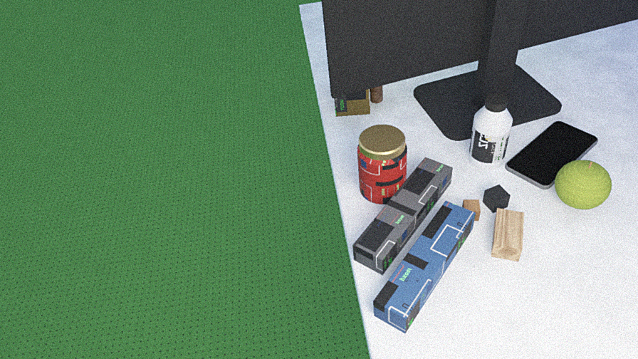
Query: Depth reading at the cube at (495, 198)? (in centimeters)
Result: 69.5 cm, roughly.
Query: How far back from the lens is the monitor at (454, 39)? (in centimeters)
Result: The monitor at (454, 39) sits about 78.2 cm away.
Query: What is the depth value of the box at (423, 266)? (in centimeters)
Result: Roughly 61.3 cm from the viewpoint.
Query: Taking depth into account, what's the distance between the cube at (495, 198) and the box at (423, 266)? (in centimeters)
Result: ~16.7 cm
